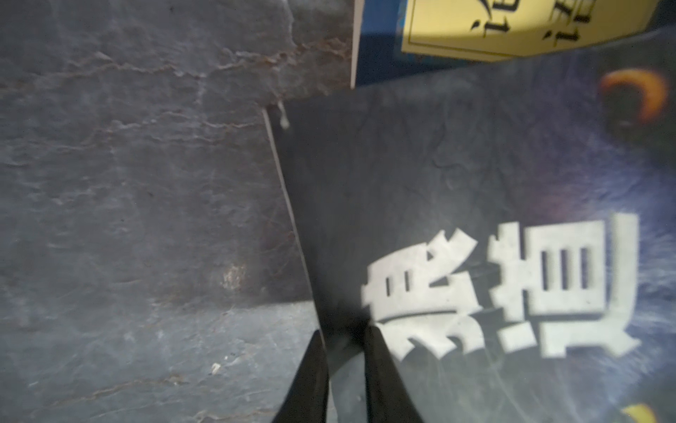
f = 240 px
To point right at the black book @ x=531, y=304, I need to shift 7.4 cm right and 1.5 cm up.
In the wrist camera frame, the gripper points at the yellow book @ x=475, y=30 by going up.
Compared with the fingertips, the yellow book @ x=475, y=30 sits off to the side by 4.8 cm right.
